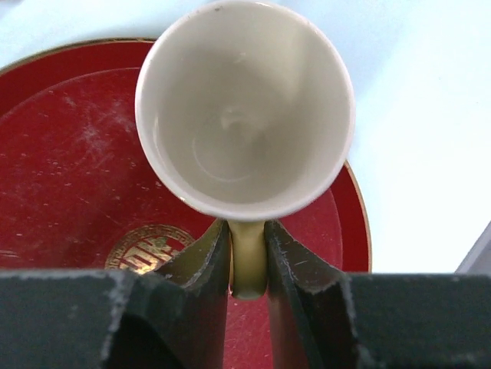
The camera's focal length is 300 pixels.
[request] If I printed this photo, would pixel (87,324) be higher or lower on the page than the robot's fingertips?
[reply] In the photo, pixel (87,324) appears lower than the robot's fingertips.
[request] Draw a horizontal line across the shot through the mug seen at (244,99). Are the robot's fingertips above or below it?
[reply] The robot's fingertips appear below the mug seen at (244,99) in the shot.
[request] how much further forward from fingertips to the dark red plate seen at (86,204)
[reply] About 3.5 cm along the axis.
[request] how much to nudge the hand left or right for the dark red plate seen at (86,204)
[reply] It comes to 10.7 cm to the left.
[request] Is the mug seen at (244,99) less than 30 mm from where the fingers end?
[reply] no
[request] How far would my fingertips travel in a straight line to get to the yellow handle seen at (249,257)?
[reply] Around 3.0 cm, I'd say.
